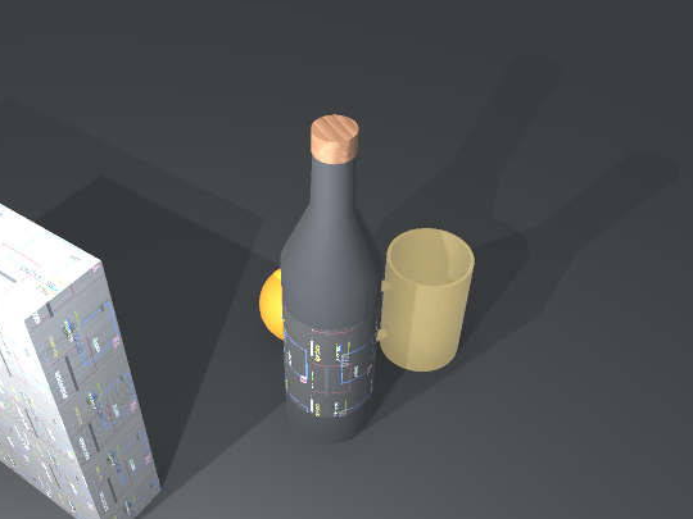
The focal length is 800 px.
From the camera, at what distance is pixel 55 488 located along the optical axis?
61.0 centimetres

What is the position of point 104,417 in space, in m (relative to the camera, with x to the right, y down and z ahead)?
(-0.165, 0.107, 0.536)

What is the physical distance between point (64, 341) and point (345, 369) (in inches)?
8.98

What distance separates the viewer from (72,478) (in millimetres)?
564

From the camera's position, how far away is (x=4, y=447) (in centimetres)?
62.9

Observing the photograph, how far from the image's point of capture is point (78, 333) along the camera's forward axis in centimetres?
47.7

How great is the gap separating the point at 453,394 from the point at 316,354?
7.14 inches

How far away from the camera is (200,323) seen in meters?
0.783

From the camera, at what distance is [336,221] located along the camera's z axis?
540 millimetres

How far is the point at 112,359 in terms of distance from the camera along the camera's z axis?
0.517m

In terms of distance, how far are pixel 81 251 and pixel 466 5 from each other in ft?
3.160

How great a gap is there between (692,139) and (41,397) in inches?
33.78

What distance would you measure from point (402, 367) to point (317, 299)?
0.703ft

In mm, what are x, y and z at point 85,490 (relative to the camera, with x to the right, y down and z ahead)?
(-187, 165, 562)

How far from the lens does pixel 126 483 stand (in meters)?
0.598

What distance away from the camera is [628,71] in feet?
3.754

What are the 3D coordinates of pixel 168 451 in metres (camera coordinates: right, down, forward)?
(-0.152, 0.165, 0.677)
